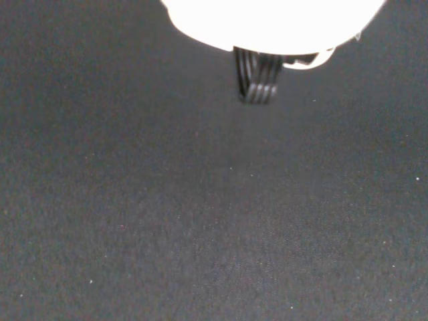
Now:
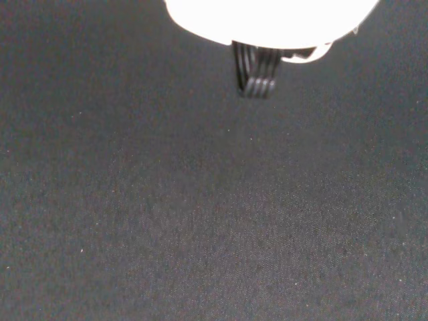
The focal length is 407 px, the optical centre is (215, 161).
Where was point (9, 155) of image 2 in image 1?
[29, 158]
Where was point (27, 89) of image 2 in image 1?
[46, 97]
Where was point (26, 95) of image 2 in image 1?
[46, 102]
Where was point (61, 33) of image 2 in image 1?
[78, 46]
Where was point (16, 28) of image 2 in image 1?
[37, 41]
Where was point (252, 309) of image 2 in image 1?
out of view
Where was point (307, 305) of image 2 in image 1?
out of view
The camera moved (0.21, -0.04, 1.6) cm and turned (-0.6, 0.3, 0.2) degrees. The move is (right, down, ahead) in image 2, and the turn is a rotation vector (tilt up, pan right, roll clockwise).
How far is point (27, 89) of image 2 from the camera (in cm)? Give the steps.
Same point in image 1: (46, 97)
Lens distortion: small
Corrected for the turn = (46, 97) rotated by (0.6, -0.3, -0.2) degrees = (43, 93)
Disparity in x = 43 - 27 = 16 px
Pixels from centre = 43 - 215 = -172 px
Depth = (focal length * move right - pixels from centre * move ahead) / disparity = (407 * 0.21 - (-172) * 1.6) / 16 = (85.47 - (-275.2)) / 16 = 360.67 / 16 = 22.5 cm
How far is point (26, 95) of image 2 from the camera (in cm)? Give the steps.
Same point in image 1: (46, 102)
Lens distortion: small
Corrected for the turn = (46, 102) rotated by (0.6, -0.3, -0.2) degrees = (43, 98)
Disparity in x = 43 - 26 = 17 px
Pixels from centre = 43 - 215 = -172 px
Depth = (focal length * move right - pixels from centre * move ahead) / disparity = (407 * 0.21 - (-172) * 1.6) / 17 = (85.47 - (-275.2)) / 17 = 360.67 / 17 = 21.2 cm
